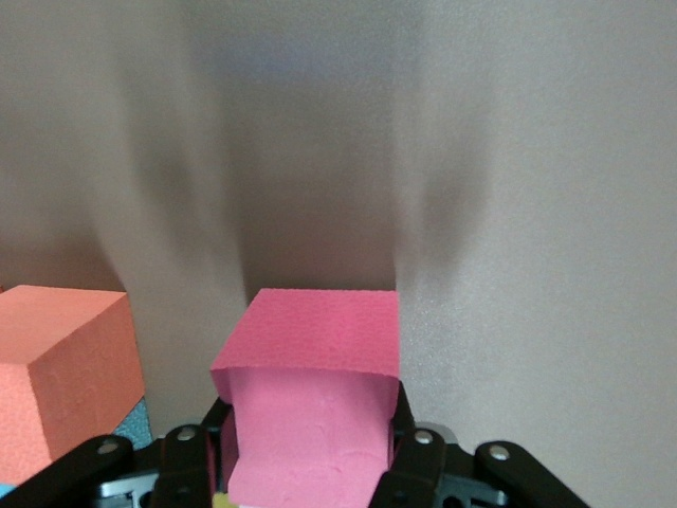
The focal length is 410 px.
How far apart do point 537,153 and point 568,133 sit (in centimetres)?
1.2

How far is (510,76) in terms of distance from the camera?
14.9 cm

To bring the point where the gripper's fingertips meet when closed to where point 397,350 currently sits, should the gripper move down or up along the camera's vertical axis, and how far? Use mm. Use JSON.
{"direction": "up", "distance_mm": 32}

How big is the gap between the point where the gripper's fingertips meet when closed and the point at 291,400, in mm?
41

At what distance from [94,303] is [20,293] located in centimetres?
4.2

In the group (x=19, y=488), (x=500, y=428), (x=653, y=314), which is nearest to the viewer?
(x=19, y=488)

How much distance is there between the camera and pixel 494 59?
0.147 metres

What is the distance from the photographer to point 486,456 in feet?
0.347

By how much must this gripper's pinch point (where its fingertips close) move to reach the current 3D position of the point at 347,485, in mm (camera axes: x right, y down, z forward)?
(12, 13, -28)

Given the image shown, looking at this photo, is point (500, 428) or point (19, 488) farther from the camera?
point (500, 428)

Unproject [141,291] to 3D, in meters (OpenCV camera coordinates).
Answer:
(-0.098, 0.016, 0.199)

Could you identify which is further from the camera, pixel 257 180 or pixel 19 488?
pixel 257 180

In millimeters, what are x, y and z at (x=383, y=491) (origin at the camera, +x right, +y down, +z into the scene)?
(9, 49, 86)

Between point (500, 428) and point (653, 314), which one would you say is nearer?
point (653, 314)

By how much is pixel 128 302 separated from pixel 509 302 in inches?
7.08

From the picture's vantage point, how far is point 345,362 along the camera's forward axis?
0.126 metres

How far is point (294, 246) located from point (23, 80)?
13.2 cm

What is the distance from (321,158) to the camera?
16.7 centimetres

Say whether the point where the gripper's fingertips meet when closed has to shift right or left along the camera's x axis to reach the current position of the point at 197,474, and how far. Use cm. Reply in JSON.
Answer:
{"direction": "left", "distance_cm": 2.2}

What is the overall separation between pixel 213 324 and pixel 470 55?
0.161m

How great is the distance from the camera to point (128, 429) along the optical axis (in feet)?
0.707

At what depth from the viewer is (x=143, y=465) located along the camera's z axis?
0.109 metres

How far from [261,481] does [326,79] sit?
14.7 centimetres

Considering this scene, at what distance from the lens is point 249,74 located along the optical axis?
159 millimetres

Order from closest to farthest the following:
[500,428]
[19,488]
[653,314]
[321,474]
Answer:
[19,488]
[321,474]
[653,314]
[500,428]

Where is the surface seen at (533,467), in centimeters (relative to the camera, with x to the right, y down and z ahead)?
(4.8, 5.2, 10.2)

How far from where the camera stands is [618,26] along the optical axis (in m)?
0.140
